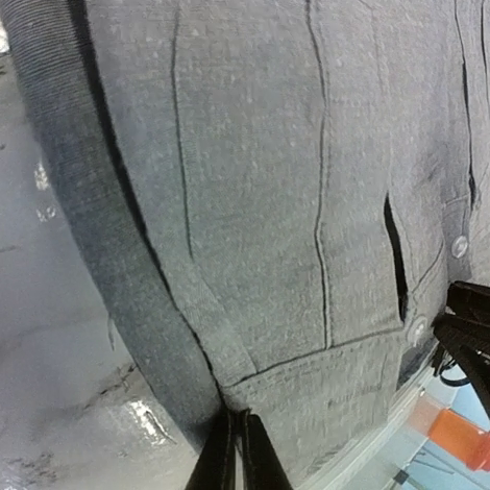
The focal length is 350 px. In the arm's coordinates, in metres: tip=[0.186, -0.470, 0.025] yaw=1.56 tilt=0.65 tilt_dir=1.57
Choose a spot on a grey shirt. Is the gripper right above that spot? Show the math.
Grey shirt: pixel (269, 156)
Spot straight below the gripper: (210, 400)
Offset right in the image: about 0.014 m
Offset up in the image: about 0.073 m
Image right, in the arm's axes = (cos(yaw), sin(yaw)) = (cos(1.56), sin(1.56)) = (0.011, 1.000)
Image up, in the arm's axes = (-sin(yaw), cos(yaw)) = (-1.000, 0.011)
Move = offset right * image right + offset up * image up = 0.014 * (0.011, 1.000) + 0.073 * (-1.000, 0.011) = (-0.073, 0.015) m
Target = tip + move = (0.186, -0.470) + (-0.073, 0.015) = (0.113, -0.455) m
Length of the move = sqrt((-0.073)^2 + 0.015^2) = 0.075 m
Lined up (within 0.02 m)? 0.075 >= 0.02, so no
